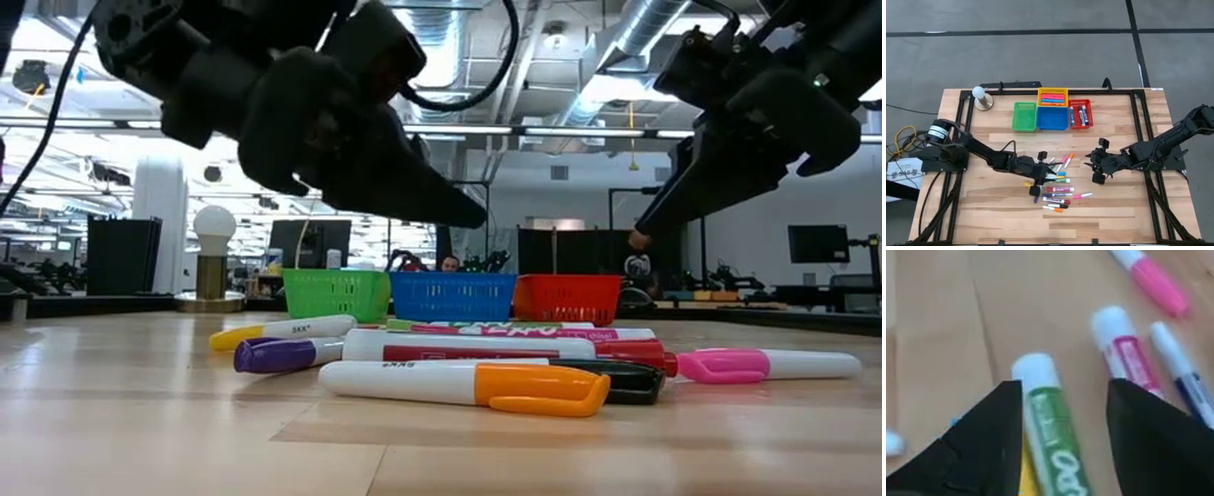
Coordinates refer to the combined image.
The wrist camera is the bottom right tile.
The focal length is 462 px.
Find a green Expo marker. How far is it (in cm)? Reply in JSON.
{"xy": [1058, 468], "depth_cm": 15.8}
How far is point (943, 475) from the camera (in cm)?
6.2
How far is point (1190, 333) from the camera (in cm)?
21.2
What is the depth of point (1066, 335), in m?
0.219
